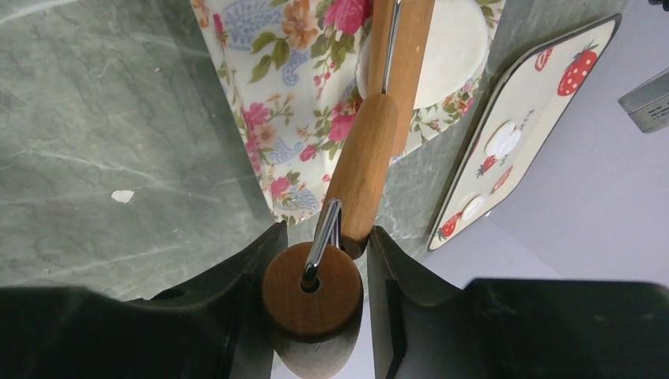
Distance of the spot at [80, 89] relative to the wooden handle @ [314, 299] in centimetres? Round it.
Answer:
12
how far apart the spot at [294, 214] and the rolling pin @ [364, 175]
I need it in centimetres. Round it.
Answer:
12
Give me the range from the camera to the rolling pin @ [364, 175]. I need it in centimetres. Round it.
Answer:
15
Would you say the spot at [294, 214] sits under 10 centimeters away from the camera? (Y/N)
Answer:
N.
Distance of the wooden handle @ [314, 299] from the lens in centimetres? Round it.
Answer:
10
